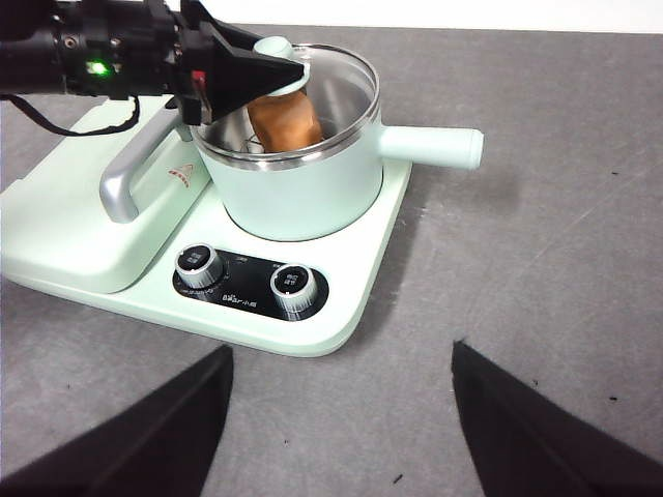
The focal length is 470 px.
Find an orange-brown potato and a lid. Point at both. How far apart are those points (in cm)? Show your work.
Orange-brown potato: pixel (285, 120), depth ≈ 37.5 cm
Lid: pixel (332, 89), depth ≈ 41.7 cm
Difference across the image ≈ 5.3 cm
Depth difference = 41.7 - 37.5 = 4.2 cm
Distance = √(difference across the image² + depth difference²) = √(5.3² + 4.2²) = 6.8 cm
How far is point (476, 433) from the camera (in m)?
0.103
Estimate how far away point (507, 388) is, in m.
0.094
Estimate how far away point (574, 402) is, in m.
0.340
